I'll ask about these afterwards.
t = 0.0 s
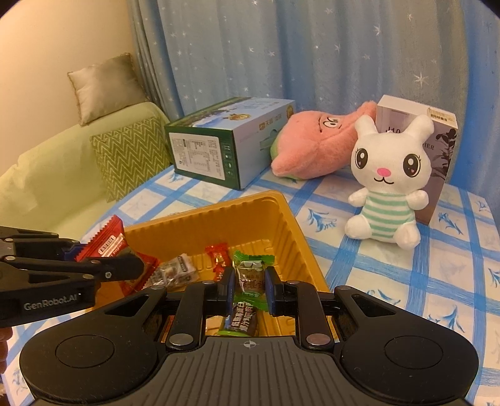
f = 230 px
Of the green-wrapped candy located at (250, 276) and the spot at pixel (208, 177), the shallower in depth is the green-wrapped candy located at (250, 276).
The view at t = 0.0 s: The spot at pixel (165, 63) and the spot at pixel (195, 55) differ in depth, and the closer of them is the spot at pixel (195, 55).
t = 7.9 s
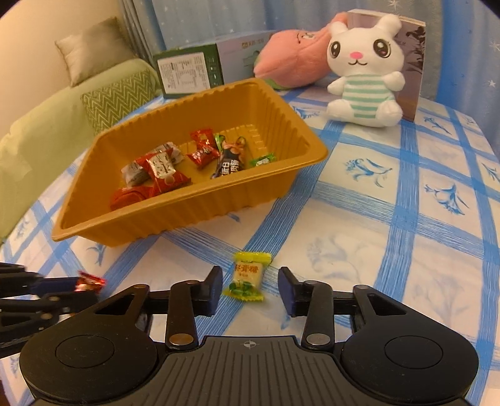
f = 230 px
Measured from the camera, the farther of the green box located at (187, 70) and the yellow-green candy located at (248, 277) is the green box.
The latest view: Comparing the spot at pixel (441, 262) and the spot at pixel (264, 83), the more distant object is the spot at pixel (264, 83).
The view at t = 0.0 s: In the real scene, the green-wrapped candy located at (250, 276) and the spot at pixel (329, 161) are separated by thirteen inches, point to point.
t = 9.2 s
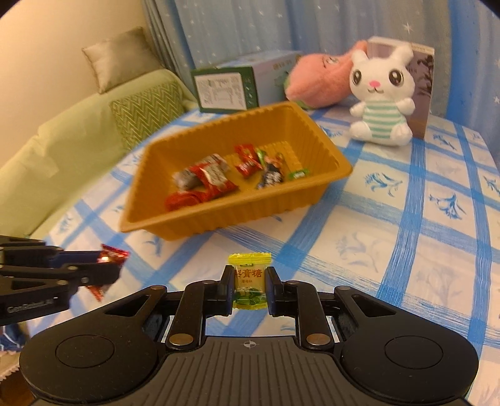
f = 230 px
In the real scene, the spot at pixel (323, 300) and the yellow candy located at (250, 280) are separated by two inches, point to point.
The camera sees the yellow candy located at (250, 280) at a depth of five inches.
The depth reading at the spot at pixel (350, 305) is three inches.
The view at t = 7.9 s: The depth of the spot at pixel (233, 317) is seven inches.
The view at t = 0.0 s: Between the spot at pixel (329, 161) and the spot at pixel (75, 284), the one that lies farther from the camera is the spot at pixel (329, 161).
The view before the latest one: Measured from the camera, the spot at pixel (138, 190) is ten inches away.
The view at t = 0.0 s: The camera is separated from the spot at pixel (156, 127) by forty-four inches.
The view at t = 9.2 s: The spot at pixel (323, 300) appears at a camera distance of three inches.
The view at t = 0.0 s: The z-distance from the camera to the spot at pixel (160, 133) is forty-five inches.
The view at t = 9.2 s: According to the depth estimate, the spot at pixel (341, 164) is nine inches from the camera.
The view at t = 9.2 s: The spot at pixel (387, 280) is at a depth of eight inches.
